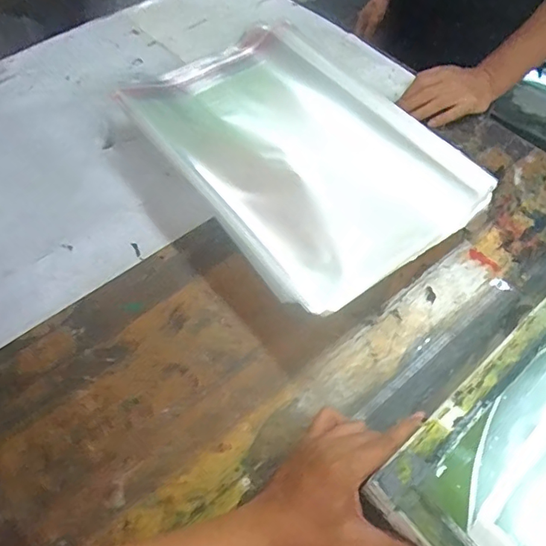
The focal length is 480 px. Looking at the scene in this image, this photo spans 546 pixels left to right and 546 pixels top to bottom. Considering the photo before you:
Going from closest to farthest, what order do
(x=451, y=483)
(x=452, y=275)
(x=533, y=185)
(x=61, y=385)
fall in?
1. (x=451, y=483)
2. (x=61, y=385)
3. (x=452, y=275)
4. (x=533, y=185)

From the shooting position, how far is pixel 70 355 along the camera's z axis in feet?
1.649

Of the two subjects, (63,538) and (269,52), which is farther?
(269,52)

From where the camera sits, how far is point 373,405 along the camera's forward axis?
474 millimetres

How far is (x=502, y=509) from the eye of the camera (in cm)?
39.4

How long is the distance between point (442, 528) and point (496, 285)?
0.293 metres

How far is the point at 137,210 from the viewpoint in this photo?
59.4cm

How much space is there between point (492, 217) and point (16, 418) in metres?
0.577

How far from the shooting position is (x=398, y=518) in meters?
0.359

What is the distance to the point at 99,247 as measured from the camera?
1.858 ft

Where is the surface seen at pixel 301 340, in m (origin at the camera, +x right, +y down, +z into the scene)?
(0.030, 0.071, 0.510)

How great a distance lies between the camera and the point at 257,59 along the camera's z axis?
0.649 m

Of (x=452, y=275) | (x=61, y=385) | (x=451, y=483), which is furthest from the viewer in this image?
(x=452, y=275)

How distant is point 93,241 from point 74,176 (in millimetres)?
105

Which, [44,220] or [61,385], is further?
[44,220]

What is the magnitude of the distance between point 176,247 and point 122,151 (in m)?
0.167

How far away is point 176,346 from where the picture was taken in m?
0.505

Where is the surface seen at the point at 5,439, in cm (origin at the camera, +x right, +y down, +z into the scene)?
(-25.5, 15.9, 46.0)

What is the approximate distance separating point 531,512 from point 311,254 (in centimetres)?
29.5

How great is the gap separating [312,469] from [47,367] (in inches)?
11.53

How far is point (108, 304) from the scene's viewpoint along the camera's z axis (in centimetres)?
53.8

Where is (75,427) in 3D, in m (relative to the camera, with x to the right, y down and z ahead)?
(-0.192, 0.150, 0.466)

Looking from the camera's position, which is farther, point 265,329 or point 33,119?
point 33,119
